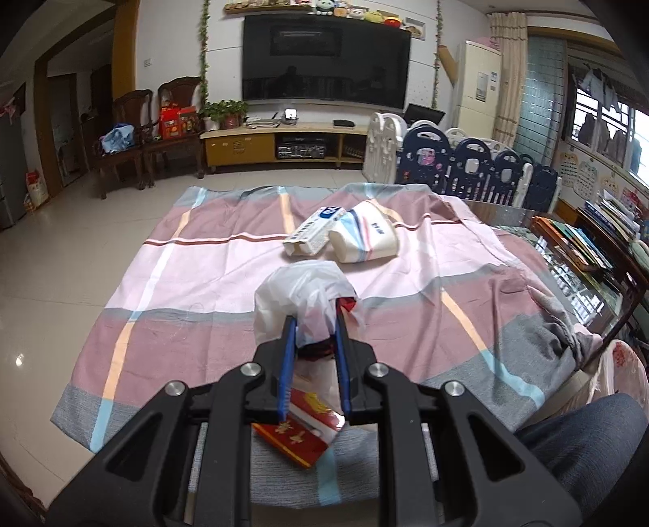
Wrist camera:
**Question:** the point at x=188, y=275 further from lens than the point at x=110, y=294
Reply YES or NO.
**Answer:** NO

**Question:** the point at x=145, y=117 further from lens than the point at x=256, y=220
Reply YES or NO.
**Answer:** YES

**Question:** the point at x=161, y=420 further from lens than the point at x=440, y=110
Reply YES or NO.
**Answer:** NO

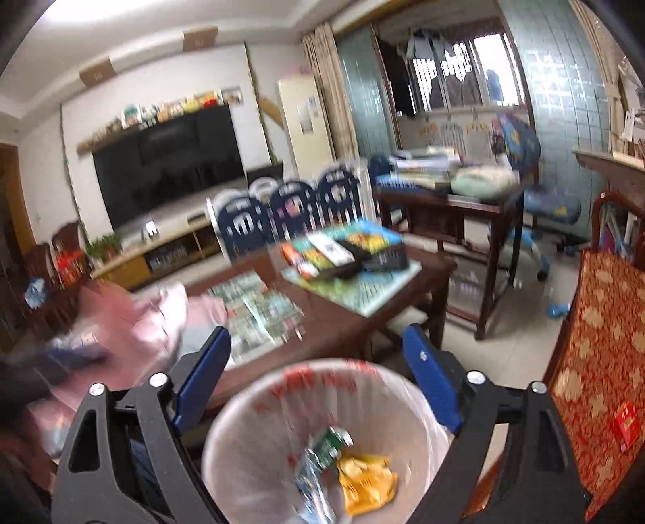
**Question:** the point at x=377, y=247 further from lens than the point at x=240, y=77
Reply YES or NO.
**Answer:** NO

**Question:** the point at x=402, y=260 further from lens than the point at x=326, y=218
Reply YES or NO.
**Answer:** NO

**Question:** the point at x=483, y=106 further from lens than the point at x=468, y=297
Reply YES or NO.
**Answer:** YES

